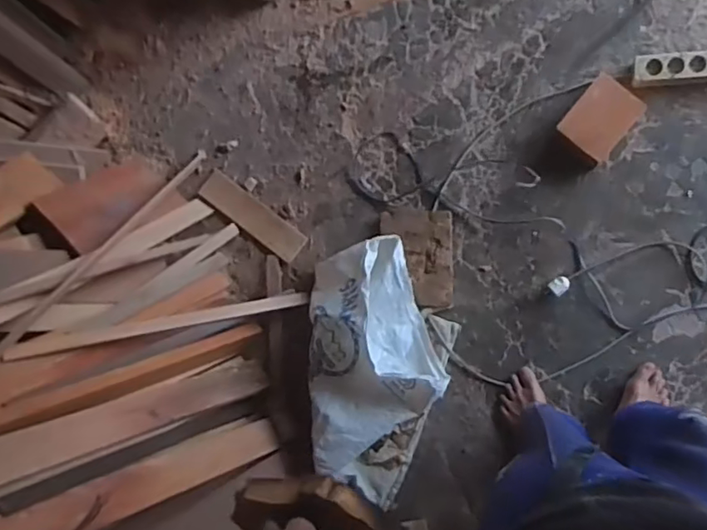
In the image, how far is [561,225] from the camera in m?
1.268

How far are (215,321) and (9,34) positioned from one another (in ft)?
2.858

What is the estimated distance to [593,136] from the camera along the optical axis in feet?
4.051

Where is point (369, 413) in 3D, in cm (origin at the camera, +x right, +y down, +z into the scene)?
(3.8, 33.4, 126.5)

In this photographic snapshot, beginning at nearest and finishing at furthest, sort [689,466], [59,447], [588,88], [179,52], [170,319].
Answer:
[689,466]
[59,447]
[588,88]
[170,319]
[179,52]

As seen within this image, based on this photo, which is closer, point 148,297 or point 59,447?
point 59,447

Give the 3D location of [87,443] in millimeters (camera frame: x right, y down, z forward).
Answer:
(-491, 336, 1110)

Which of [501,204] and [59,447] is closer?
[59,447]

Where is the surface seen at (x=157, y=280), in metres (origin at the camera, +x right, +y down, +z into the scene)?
(-0.453, 0.041, 1.406)

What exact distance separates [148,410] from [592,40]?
1258 millimetres

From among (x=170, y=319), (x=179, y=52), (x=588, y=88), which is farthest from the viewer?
(x=179, y=52)

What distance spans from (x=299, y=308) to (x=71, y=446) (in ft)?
1.789

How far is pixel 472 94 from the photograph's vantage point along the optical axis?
1.347m

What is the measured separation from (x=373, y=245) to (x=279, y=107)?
1.503 feet

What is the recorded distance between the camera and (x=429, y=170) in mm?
1360

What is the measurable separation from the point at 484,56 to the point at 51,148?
3.432 ft

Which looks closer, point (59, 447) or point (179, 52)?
point (59, 447)

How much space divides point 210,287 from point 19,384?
0.450 m

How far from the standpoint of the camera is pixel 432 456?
132.0 centimetres

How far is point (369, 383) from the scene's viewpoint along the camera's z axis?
49.88 inches

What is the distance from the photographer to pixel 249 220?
1480 millimetres

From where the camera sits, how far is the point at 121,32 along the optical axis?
62.64 inches

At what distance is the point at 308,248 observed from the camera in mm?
1430
